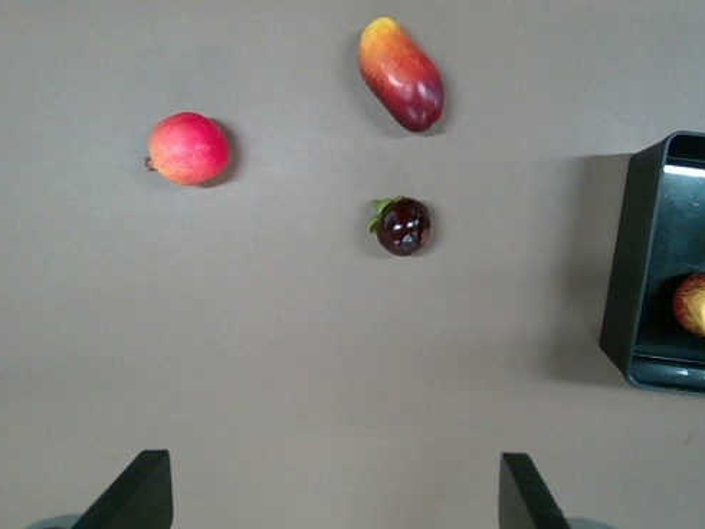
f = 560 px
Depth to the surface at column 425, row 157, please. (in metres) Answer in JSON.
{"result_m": 0.613}
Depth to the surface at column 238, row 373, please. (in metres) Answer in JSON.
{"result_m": 0.659}
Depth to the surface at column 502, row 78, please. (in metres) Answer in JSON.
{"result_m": 0.596}
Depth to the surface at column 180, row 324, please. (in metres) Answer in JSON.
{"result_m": 0.659}
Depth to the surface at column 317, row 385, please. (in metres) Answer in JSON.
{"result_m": 0.651}
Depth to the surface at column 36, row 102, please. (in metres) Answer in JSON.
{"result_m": 0.647}
